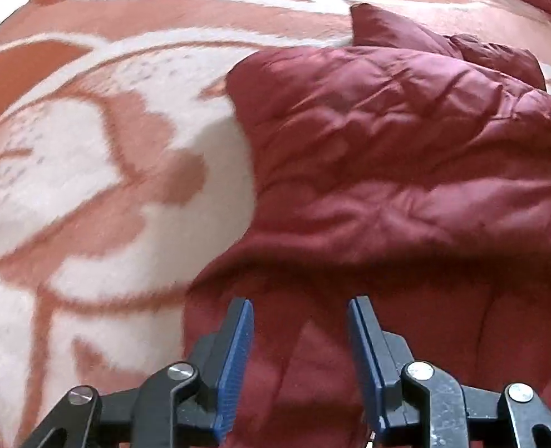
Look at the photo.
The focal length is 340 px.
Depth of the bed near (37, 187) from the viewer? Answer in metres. Close to 0.235 metres.
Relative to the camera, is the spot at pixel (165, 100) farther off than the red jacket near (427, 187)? yes
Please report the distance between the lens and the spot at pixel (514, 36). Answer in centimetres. Around 46.3 centimetres.
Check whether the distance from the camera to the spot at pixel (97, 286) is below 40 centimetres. yes
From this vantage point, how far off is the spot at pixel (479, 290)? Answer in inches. The depth is 6.5 inches.
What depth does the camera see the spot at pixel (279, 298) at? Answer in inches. Depth: 6.5 inches.
